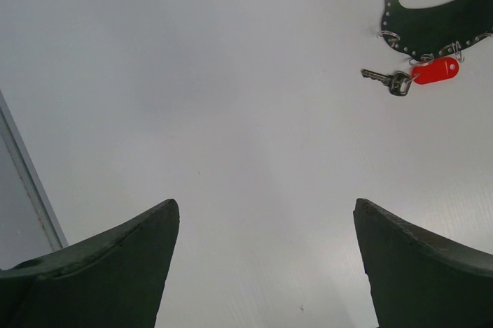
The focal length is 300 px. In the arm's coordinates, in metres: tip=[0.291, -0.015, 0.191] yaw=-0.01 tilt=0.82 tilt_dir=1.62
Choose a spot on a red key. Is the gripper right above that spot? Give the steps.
Red key: at (441, 70)
Going straight down, the gripper lands at: (279, 174)
Error right in the image ≈ 0.171 m
Error up in the image ≈ 0.109 m
Image right, in the arm's axes = (cos(yaw), sin(yaw)) = (cos(-0.01), sin(-0.01)) = (1.000, -0.010)
Image up, in the arm's axes = (-sin(yaw), cos(yaw)) = (0.010, 1.000)
Move = error right × image right + error up × image up = 0.171 × (1.000, -0.010) + 0.109 × (0.010, 1.000) = (0.172, 0.107) m
New position = tip + move = (0.291, -0.015) + (0.172, 0.107) = (0.463, 0.092) m
Length of the move = √(0.172² + 0.107²) = 0.203 m
Lined up (within 0.02 m)? 0.203 ≥ 0.02, so no
